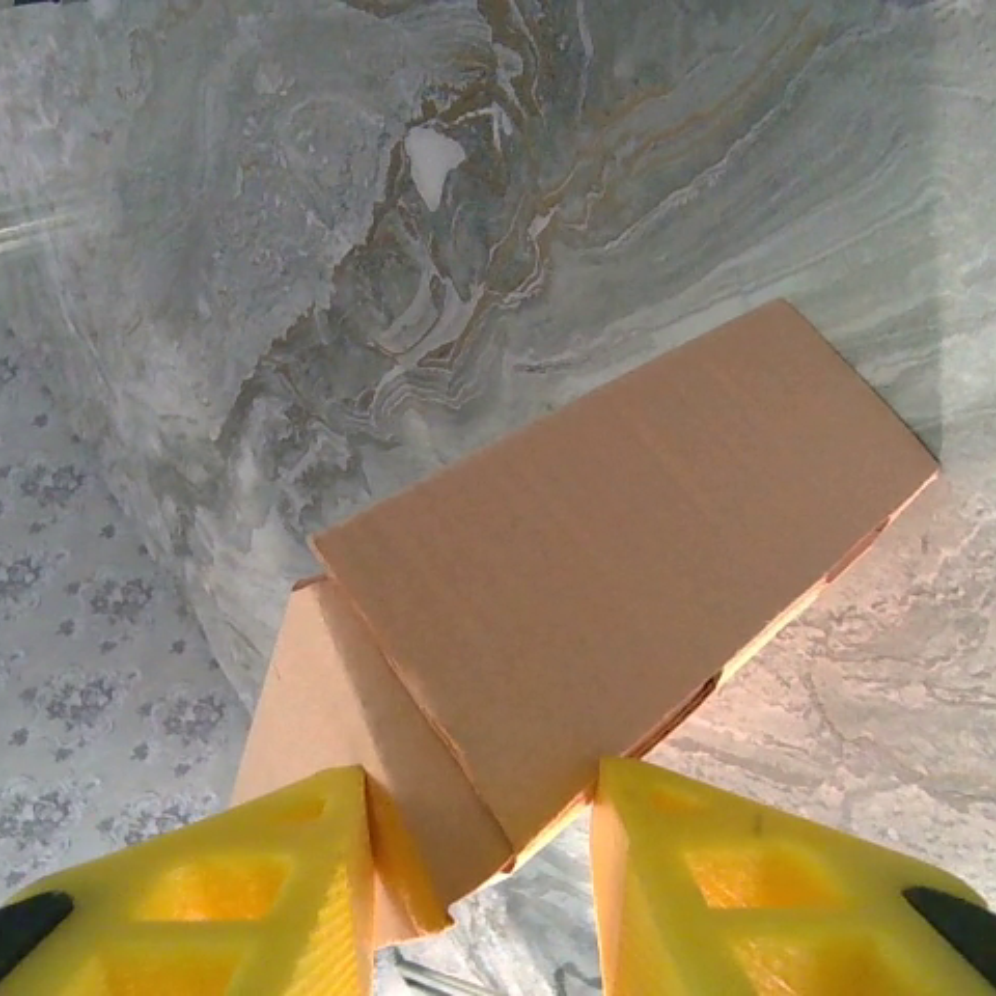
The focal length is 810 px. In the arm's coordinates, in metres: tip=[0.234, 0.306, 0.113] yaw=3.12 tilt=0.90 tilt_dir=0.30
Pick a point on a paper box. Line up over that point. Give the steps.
Paper box: pixel (511, 623)
Going straight down, the gripper lands at: (841, 520)
Offset right in the image ≈ -0.008 m
Offset up in the image ≈ 0.016 m, ignoring height (the point only appears below the landing spot because of the viewpoint)
Image right, in the arm's axes = (cos(yaw), sin(yaw)) = (cos(3.12), sin(3.12)) = (-1.000, 0.022)
Image up, in the arm's axes = (-sin(yaw), cos(yaw)) = (-0.022, -1.000)
Move = offset right · image right + offset up · image up = -0.008 · (-1.000, 0.022) + 0.016 · (-0.022, -1.000) = (0.008, -0.016) m
Target = tip + move = (0.234, 0.306) + (0.008, -0.016) = (0.242, 0.290) m
Distance to move = √(0.008² + (-0.016)²) = 0.018 m
Lined up before the move (within 0.02 m)? 0.018 < 0.02, so yes
